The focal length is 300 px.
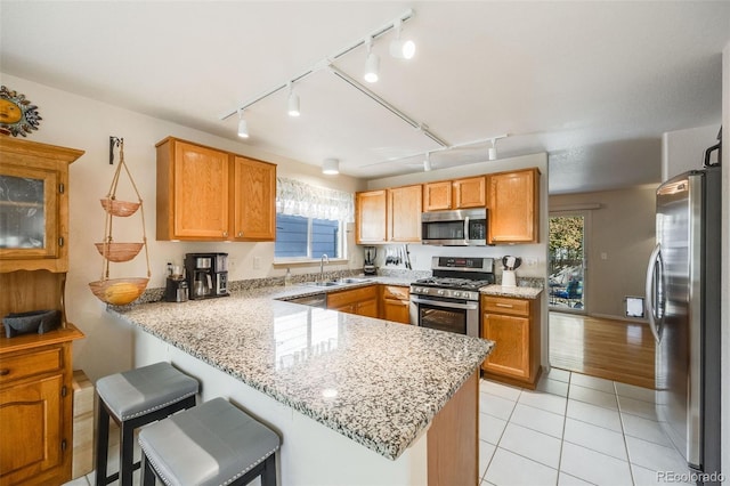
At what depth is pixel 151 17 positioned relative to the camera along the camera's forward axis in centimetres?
138

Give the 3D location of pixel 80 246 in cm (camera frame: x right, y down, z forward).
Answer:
(-198, 3, 212)

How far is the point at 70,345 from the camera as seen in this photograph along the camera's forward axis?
1766mm

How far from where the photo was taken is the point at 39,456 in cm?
166

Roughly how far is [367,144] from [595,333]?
14.8 ft

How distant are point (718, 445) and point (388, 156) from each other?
10.8ft

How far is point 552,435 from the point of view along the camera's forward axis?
2.23m

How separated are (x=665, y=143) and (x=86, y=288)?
489 cm

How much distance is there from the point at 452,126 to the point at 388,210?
175 cm

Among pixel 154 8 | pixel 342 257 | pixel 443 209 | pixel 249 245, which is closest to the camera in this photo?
pixel 154 8

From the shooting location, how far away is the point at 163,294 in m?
2.50

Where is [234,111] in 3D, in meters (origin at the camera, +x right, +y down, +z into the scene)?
(-0.99, -1.00, 2.30)

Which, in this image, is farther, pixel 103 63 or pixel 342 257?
pixel 342 257

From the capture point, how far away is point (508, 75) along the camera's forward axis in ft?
6.06

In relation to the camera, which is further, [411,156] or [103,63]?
[411,156]

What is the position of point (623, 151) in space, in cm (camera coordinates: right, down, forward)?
(278, -99, 328)

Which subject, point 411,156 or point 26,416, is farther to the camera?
point 411,156

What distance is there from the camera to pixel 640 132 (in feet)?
8.98

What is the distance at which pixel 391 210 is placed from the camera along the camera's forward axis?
4.19 metres

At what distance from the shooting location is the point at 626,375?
3.17m

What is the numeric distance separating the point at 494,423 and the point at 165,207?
3.05 meters

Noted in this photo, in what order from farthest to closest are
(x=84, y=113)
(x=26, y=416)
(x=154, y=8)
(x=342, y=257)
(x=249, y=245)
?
1. (x=342, y=257)
2. (x=249, y=245)
3. (x=84, y=113)
4. (x=26, y=416)
5. (x=154, y=8)

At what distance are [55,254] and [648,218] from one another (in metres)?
7.61
